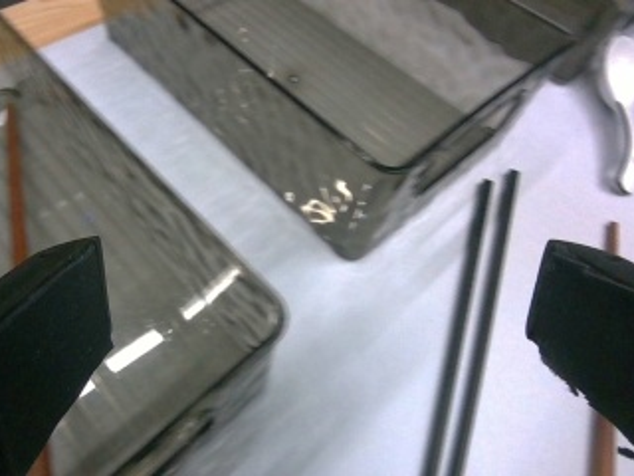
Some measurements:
camera-to-point at (44, 199) distance:
22.5 cm
range to the point at (407, 72):
32.2 cm
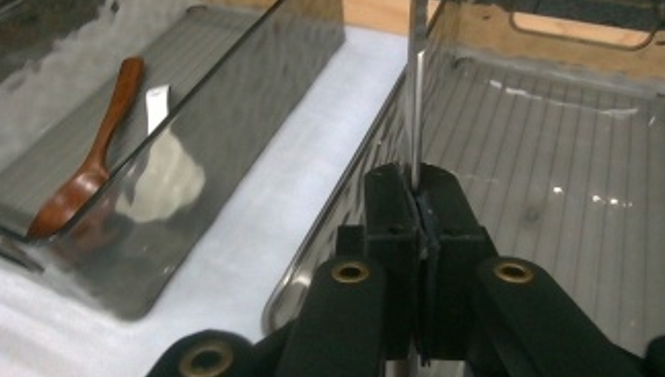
camera-to-point at (87, 328) distance:
22.1 cm
range to the point at (472, 54):
31.7 cm
